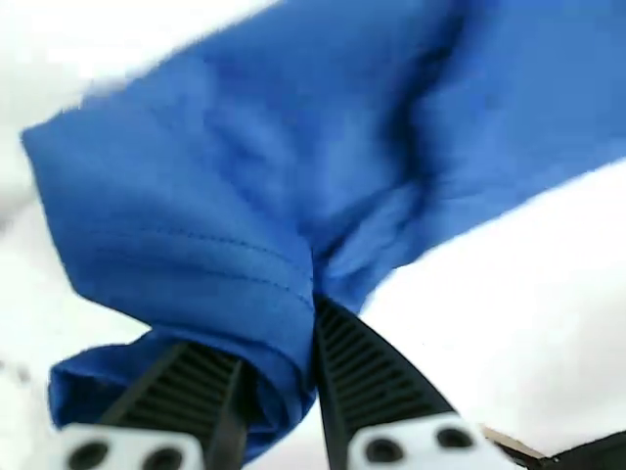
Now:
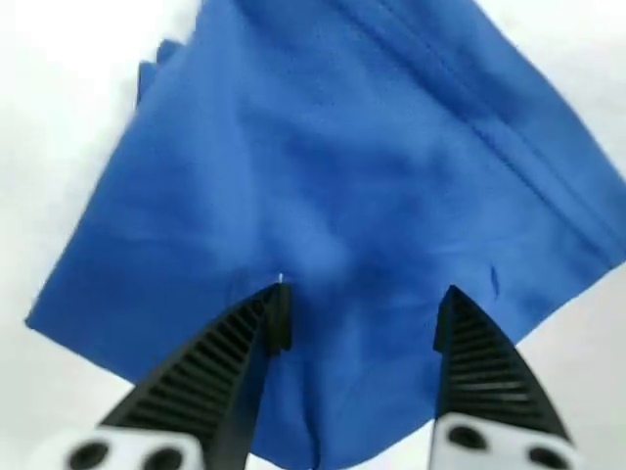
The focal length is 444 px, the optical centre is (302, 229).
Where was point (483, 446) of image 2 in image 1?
on the gripper
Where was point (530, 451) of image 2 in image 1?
on the gripper
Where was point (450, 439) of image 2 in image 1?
on the gripper
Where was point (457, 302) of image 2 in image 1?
on the gripper
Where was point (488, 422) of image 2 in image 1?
on the gripper
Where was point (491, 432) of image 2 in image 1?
on the gripper
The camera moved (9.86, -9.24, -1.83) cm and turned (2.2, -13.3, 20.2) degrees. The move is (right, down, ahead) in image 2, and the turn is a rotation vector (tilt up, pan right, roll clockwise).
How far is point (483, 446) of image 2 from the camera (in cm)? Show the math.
Same point in image 1: it moves with the camera, so can't triangulate
Depth: about 7.4 cm
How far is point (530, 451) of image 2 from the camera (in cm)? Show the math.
Same point in image 1: it moves with the camera, so can't triangulate
Depth: about 7.3 cm
